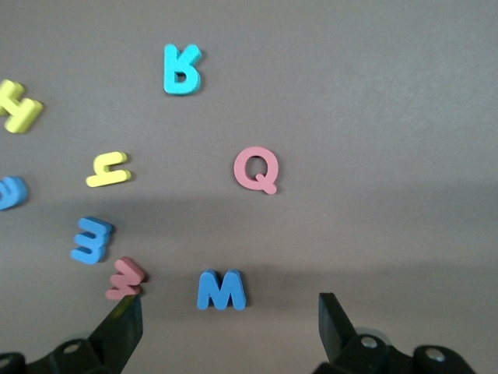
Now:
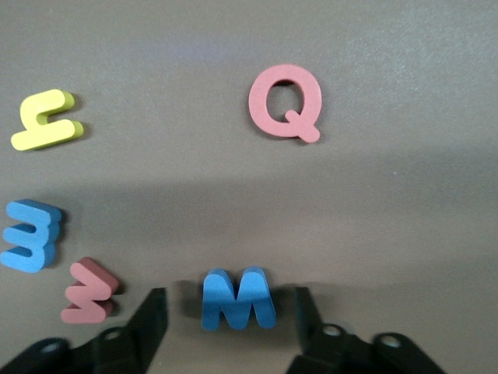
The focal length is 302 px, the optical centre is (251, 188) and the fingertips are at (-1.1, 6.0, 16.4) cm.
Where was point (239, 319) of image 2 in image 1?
[221, 303]
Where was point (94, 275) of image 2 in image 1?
[130, 268]
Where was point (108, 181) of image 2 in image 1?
[143, 209]
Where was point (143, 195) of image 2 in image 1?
[164, 218]
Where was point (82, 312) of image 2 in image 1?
[120, 292]
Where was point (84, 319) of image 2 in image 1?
[121, 296]
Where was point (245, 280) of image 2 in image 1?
[226, 277]
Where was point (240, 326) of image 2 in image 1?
[222, 307]
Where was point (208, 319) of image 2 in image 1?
[201, 302]
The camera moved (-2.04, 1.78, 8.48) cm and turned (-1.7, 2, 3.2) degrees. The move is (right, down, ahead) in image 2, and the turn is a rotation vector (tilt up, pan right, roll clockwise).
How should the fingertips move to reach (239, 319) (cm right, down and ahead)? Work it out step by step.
In image 1: (221, 303)
Lens distortion: small
Corrected for the turn = (221, 303) rotated by (1.7, -2, -3.2) degrees = (217, 295)
Parallax in y = 295 - 319 = -24 px
Pixels from centre = 295 - 188 = 107 px
Depth = (focal length * move down - pixels from centre * move ahead) / parallax = (302 * 1.78 - 107 * 8.48) / (-24) = (537.56 - 907.36) / (-24) = -369.8 / (-24) = 15.4 cm
Right of the camera = (x - centre x) * depth / focal length = (239 - 251) * 15.4 / 302 = -0.6 cm
Down from the camera = (y - centre y) * depth / focal length = (319 - 188) * 15.4 / 302 = 6.7 cm
From the fingertips = (right, down, depth) - fingertips = (-0.6, 6.7, 15.4) - (-1.1, 6.0, 16.4) = (0.5, 0.7, -1.0) cm
If I closed now, would that point be between the fingertips? yes
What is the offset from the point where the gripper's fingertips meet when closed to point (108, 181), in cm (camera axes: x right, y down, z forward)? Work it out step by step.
In image 1: (143, 209)
Lens distortion: small
Corrected for the turn = (143, 209) rotated by (1.7, -2, -3.2) degrees = (132, 207)
Parallax in y = 207 - 181 = 26 px
Pixels from centre = 207 - 188 = 19 px
Depth = (focal length * move down - pixels from centre * move ahead) / parallax = (302 * 1.78 - 19 * 8.48) / 26 = (537.56 - 161.12) / 26 = 376.44 / 26 = 14.5 cm
Right of the camera = (x - centre x) * depth / focal length = (108 - 251) * 14.5 / 302 = -6.9 cm
Down from the camera = (y - centre y) * depth / focal length = (181 - 188) * 14.5 / 302 = -0.3 cm
From the fingertips = (right, down, depth) - fingertips = (-6.9, -0.3, 14.5) - (-1.1, 6.0, 16.4) = (-5.8, -6.3, -1.9) cm
If I closed now, would that point be between the fingertips? no
